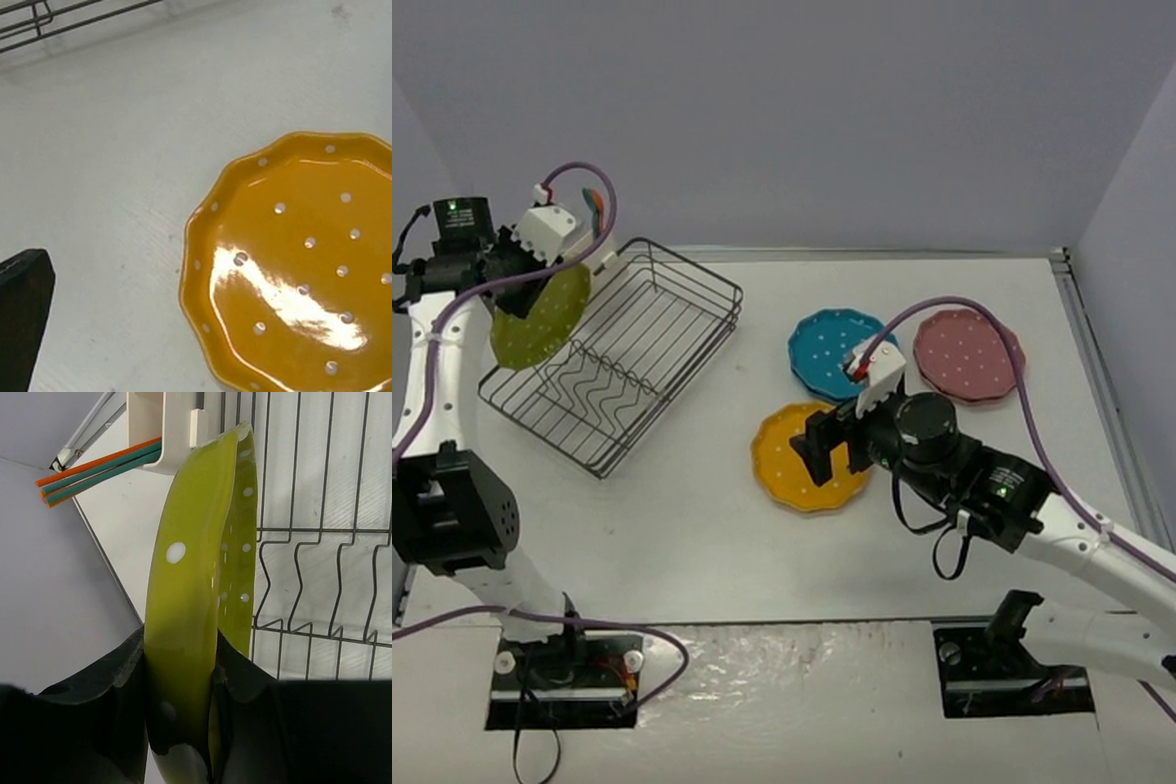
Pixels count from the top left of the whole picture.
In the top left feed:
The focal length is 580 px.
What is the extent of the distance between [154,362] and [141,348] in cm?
1.2

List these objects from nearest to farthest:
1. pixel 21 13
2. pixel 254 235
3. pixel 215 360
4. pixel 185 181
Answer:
pixel 215 360 < pixel 254 235 < pixel 185 181 < pixel 21 13

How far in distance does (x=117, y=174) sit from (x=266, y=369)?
0.179m

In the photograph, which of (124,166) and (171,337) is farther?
(124,166)

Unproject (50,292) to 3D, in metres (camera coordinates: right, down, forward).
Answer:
(-0.038, 0.025, 0.154)

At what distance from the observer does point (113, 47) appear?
0.479 metres

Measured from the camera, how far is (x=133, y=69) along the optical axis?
18.41 inches

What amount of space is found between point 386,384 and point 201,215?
0.158 m

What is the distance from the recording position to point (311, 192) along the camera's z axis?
1.301 feet

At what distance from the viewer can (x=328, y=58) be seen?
17.41 inches

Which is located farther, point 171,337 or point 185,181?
point 185,181

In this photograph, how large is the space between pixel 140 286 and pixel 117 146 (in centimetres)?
11.2

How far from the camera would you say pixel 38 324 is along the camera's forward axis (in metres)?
0.142

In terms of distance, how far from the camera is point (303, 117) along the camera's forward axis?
42.8cm

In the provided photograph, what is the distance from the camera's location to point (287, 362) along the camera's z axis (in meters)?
0.359

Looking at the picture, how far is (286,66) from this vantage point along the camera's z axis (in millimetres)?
446

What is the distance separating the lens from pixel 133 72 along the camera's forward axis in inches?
18.39

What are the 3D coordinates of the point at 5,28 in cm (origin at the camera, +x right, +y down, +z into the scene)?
(-15.1, -13.3, 45.7)

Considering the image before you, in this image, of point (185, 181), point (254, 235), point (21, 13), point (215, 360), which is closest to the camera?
point (215, 360)

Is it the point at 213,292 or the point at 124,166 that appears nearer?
the point at 213,292

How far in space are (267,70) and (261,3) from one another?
0.066 meters

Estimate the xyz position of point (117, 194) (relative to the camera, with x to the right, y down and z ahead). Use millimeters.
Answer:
(-58, -1, 430)

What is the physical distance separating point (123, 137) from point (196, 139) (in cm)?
5.7
